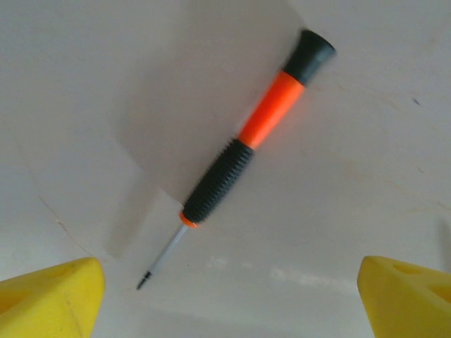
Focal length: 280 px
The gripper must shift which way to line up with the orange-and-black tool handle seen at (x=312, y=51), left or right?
From what I can see, right.
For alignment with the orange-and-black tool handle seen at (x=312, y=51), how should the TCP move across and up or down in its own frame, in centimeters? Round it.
Move 3 centimeters right and 7 centimeters up.
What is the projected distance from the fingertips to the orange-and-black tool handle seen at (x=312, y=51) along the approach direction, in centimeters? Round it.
About 4 centimeters.
